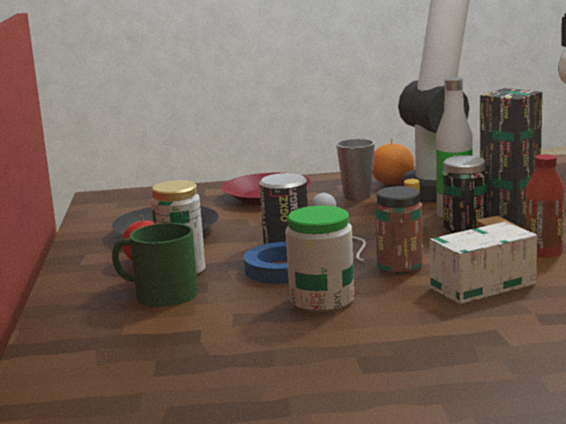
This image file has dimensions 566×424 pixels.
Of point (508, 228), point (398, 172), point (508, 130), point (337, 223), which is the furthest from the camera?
point (398, 172)

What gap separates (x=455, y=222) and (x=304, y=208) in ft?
1.116

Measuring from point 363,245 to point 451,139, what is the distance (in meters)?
0.238

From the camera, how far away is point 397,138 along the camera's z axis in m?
4.194

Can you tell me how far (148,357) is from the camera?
1.206m

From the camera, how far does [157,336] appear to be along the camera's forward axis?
4.140 feet

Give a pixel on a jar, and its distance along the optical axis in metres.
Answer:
(319, 259), 1.279 metres

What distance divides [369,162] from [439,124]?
0.471ft

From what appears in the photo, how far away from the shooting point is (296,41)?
3.920 meters

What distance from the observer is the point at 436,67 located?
1706 mm

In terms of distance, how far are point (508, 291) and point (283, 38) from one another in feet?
8.848

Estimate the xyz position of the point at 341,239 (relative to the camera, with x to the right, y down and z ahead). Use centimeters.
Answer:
(7.6, 3.6, 128.2)

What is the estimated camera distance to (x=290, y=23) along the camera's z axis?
3.891 m

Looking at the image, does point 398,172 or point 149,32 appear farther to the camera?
point 149,32

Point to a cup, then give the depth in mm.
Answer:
(355,167), 1758 mm

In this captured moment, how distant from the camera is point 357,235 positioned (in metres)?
1.599

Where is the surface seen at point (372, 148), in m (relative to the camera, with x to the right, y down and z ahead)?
(0.160, -0.113, 1.762)

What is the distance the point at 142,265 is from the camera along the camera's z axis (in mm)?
1347

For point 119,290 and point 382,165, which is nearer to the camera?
point 119,290
